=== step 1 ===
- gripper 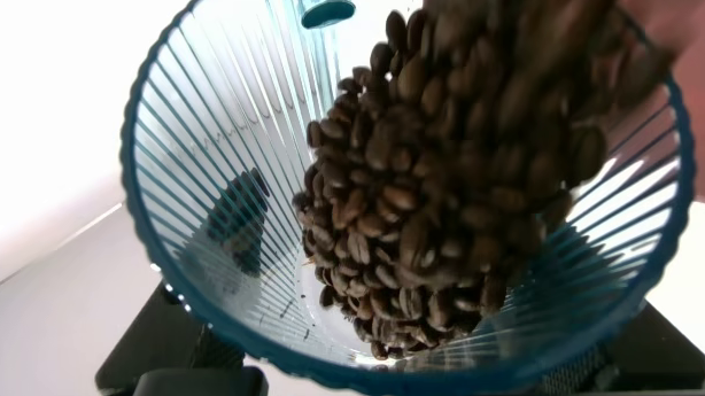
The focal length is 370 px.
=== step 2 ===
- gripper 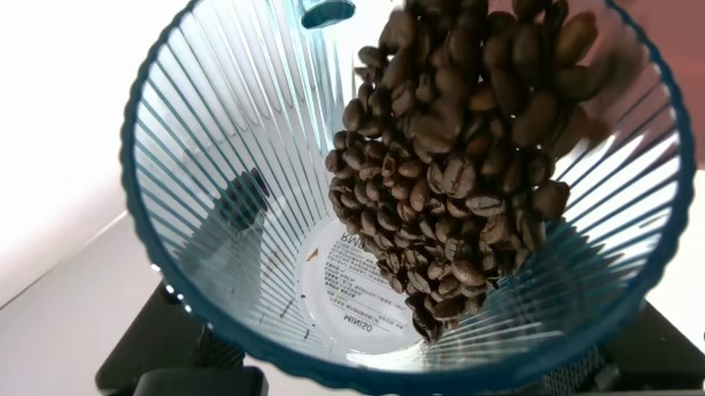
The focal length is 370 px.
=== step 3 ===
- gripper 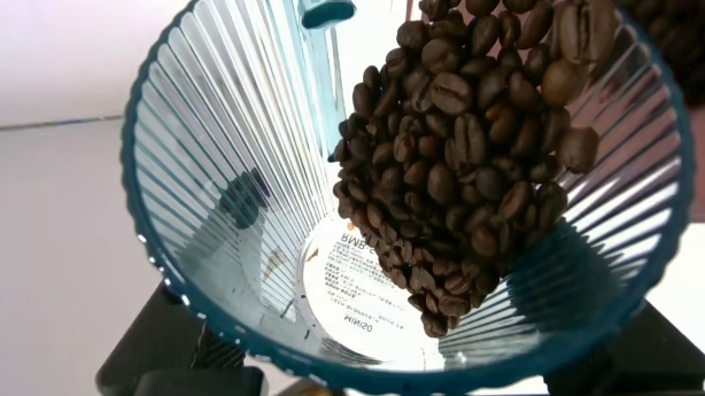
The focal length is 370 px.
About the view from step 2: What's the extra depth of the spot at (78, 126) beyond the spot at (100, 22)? 6.7 centimetres.
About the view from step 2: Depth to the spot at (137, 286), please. 50.9 centimetres.
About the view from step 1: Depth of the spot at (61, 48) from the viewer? 33.1 centimetres.
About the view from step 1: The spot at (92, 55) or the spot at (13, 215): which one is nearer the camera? The spot at (92, 55).
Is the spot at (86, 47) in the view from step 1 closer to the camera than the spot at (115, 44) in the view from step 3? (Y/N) Y.
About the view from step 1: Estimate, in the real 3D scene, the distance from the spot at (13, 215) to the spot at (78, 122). 16.0 centimetres.
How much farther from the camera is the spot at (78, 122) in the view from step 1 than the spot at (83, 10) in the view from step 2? 7.3 centimetres.
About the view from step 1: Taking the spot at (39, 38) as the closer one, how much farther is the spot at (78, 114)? 7.2 centimetres.
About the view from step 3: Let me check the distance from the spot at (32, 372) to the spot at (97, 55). 33.3 centimetres.
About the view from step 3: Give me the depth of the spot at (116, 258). 41.8 centimetres.
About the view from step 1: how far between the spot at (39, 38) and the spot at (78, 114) 9.0 centimetres.
